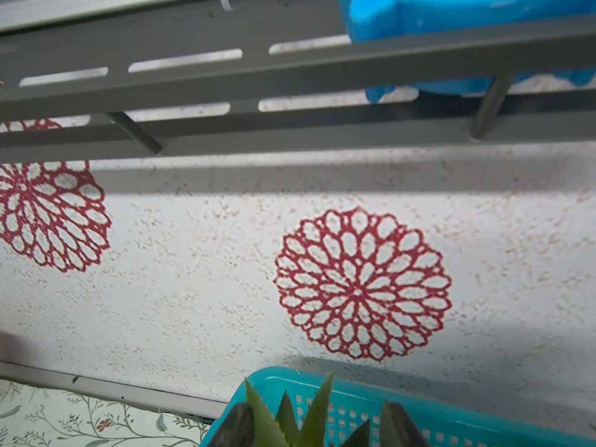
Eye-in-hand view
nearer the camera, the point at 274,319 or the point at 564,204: The point at 564,204.
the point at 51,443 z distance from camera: 409 millimeters.
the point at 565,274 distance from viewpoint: 241 millimeters.
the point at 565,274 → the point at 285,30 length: 264 millimeters.
